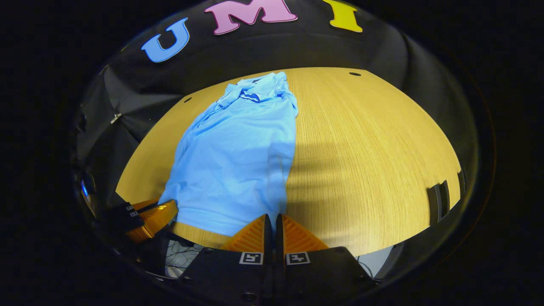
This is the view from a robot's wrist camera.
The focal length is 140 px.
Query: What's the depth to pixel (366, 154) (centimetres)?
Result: Around 16.6 centimetres.
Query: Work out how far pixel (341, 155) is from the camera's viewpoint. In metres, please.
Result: Around 0.177 metres.
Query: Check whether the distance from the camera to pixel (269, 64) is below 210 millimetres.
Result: No.
